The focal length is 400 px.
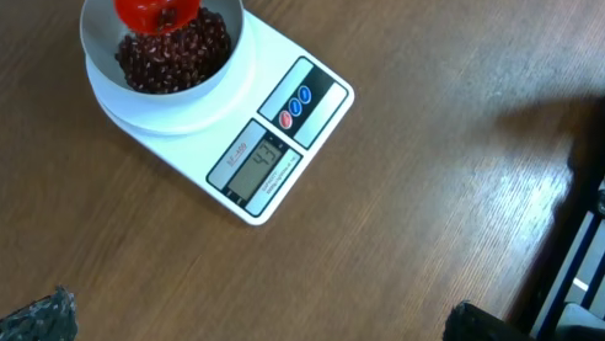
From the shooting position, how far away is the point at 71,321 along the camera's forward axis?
0.09m

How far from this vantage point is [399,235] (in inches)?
14.09

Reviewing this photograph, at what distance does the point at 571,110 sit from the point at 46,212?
49.4 cm

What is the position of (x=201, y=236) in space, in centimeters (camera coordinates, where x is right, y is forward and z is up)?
(-8.8, 33.8, -5.7)

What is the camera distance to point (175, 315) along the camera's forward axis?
1.053 feet

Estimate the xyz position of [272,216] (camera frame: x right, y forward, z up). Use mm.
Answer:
(-27, 349, -40)

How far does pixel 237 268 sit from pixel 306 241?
0.06 m

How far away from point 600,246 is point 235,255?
311 millimetres

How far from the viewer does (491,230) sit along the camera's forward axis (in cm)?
36.8

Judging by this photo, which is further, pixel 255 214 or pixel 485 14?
pixel 485 14

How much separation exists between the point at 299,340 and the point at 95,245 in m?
0.19

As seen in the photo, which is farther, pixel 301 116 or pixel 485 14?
pixel 485 14

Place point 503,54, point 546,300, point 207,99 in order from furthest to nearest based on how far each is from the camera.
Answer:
point 503,54 → point 546,300 → point 207,99

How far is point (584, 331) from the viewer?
0.33 m

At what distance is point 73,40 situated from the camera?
36.7 centimetres

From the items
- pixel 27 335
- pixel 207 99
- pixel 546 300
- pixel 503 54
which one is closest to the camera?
pixel 27 335

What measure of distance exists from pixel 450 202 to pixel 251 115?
19.4 cm

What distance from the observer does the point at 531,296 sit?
35.9cm

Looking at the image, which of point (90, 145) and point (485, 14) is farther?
point (485, 14)

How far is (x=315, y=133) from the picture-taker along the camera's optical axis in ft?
1.16

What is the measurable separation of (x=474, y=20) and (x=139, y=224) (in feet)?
1.24

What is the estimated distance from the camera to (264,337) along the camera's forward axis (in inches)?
12.81

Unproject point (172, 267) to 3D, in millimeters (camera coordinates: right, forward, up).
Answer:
(-111, 329, -83)
